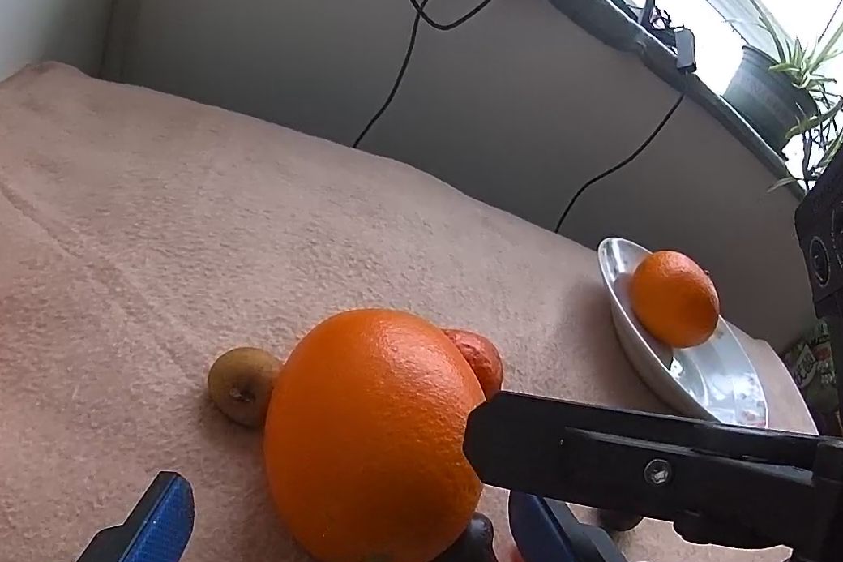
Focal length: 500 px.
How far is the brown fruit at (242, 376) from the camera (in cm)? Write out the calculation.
Real size ~ 2.4 cm
Edge pixels: (228, 419), (252, 347)
Size in pixels = sqrt((252 - 228)**2 + (419 - 347)**2) = 76 px
Depth = focal length * real size / size in pixels = 500 * 2.4 / 76 = 15.8 cm
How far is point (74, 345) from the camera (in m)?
0.150
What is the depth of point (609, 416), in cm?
8.0
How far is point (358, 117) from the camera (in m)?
0.426
